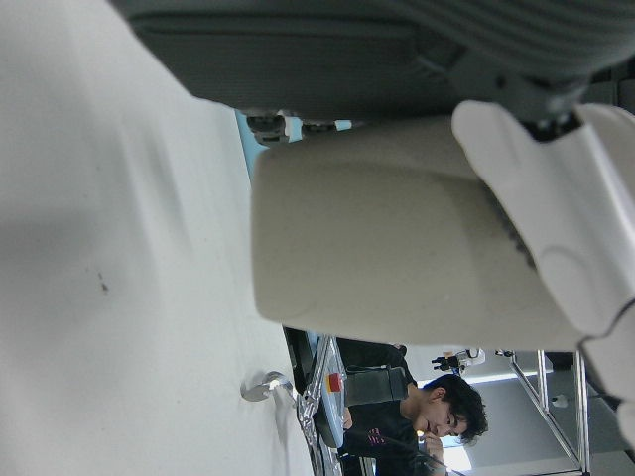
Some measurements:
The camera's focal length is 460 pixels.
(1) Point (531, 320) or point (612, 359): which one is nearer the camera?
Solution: Point (612, 359).
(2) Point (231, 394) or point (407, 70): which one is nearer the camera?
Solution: Point (407, 70).
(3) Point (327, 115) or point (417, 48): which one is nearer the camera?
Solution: Point (417, 48).
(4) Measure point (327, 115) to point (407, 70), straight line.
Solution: 2.2 centimetres.
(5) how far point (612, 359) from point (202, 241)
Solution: 29.7 centimetres.
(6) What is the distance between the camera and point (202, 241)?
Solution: 33.9 centimetres.
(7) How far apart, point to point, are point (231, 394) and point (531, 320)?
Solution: 29.1 centimetres.
